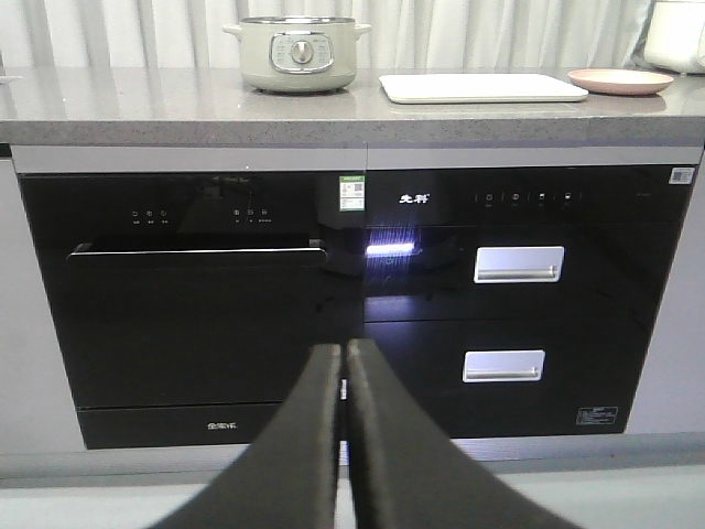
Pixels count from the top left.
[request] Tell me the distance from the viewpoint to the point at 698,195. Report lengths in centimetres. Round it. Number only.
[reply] 99
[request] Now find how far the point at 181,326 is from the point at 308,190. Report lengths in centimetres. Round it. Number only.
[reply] 37
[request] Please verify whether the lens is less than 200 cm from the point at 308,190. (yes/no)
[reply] yes
